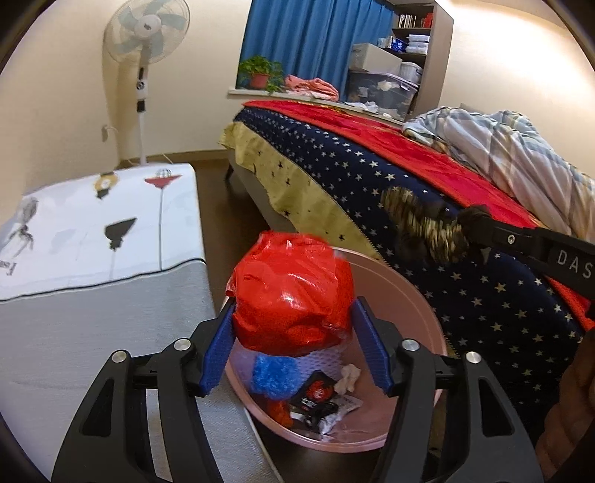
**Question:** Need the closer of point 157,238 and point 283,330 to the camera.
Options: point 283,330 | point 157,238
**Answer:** point 283,330

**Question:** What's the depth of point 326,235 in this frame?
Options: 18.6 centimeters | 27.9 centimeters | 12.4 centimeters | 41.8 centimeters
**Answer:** 41.8 centimeters

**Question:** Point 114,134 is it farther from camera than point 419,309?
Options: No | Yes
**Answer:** Yes

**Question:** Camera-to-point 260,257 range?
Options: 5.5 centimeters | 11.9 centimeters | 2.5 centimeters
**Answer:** 11.9 centimeters

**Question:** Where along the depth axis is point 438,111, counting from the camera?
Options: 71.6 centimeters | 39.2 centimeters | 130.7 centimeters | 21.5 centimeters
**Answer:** 71.6 centimeters

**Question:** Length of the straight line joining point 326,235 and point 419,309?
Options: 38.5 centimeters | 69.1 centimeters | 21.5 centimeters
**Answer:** 21.5 centimeters

